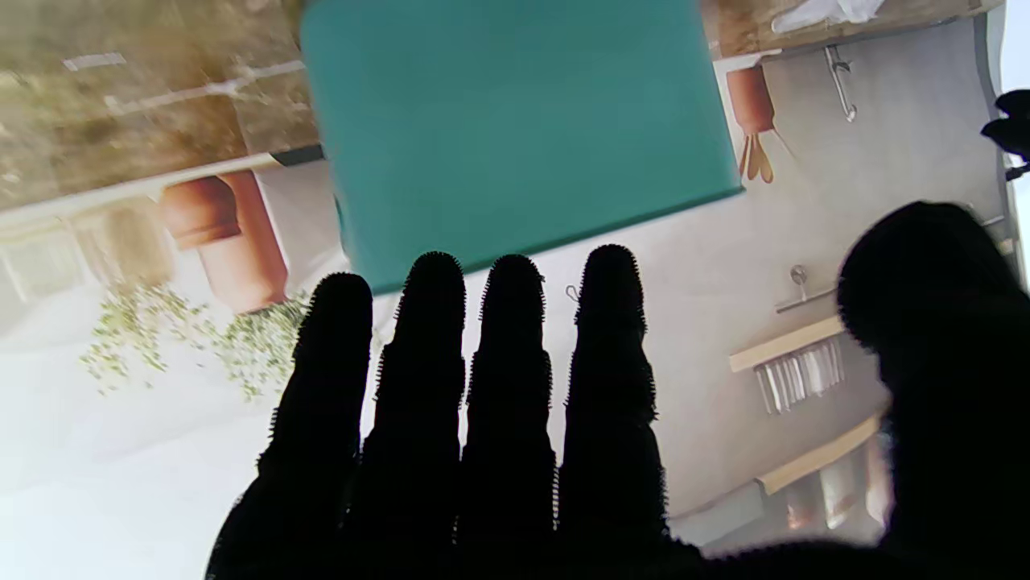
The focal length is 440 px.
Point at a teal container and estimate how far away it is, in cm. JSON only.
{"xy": [524, 130], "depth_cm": 21.4}
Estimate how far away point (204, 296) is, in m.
0.512
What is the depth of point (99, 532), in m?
0.493
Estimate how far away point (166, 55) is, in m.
0.231
